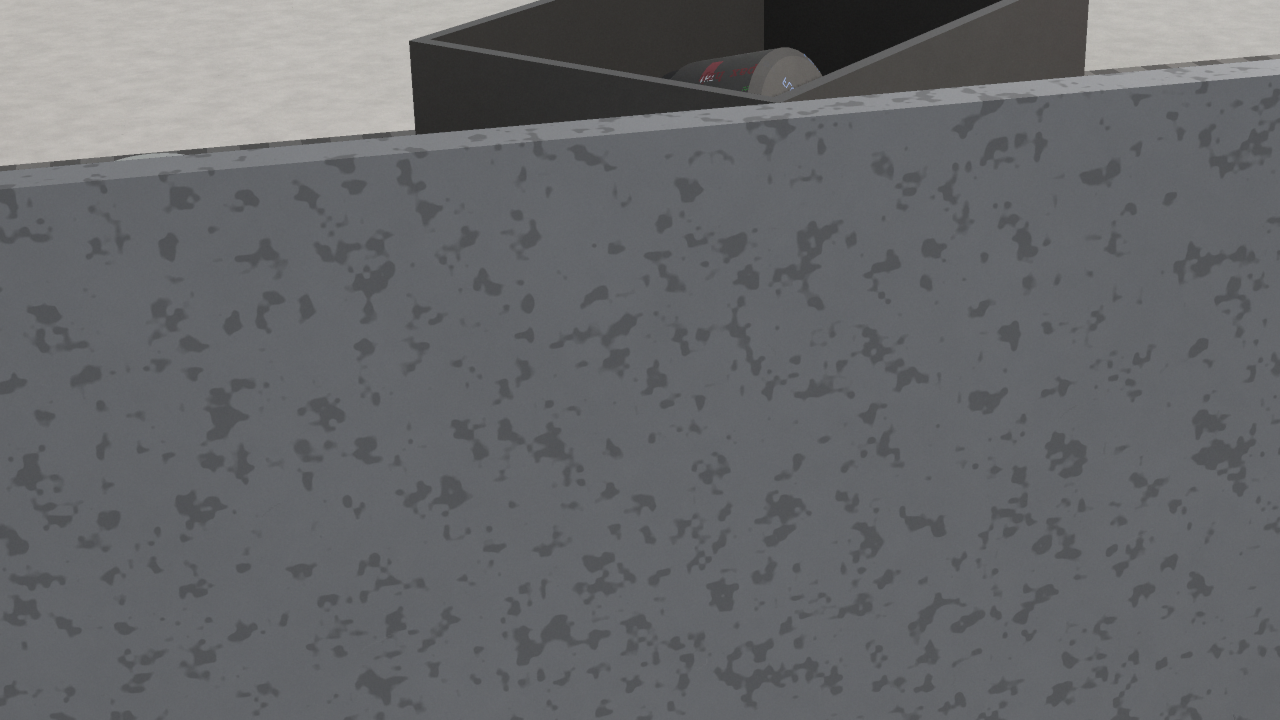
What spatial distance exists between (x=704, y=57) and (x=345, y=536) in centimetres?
78.9

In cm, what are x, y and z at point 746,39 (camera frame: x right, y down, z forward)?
(7.8, -23.4, 147.0)

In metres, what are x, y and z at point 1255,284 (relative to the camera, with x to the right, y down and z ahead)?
(0.231, -0.028, 0.755)

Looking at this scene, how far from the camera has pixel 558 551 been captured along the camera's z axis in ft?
2.394

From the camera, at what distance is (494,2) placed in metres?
4.957

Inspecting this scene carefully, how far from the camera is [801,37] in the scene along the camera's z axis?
1.469 m

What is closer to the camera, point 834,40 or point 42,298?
point 42,298

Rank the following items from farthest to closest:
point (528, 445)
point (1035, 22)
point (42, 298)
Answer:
point (1035, 22) → point (528, 445) → point (42, 298)

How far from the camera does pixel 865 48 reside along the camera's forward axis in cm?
144.0

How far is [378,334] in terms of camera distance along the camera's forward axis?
0.682 m

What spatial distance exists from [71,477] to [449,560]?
0.135 meters

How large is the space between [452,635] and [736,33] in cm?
81.1

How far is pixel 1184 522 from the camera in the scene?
78.9cm

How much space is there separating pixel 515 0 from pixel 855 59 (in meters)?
3.617

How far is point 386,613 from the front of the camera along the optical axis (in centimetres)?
72.3

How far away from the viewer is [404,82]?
14.034 ft

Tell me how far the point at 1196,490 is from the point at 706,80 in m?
0.576

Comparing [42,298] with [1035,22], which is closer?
[42,298]

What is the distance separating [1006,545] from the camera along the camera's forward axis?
774mm

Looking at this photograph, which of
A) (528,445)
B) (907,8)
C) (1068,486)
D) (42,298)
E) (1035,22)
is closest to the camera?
(42,298)

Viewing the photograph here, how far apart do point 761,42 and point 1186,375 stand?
0.772 metres

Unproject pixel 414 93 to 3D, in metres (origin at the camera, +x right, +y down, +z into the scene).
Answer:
(-0.135, -0.159, 1.202)

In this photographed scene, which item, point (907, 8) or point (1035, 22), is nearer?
point (1035, 22)
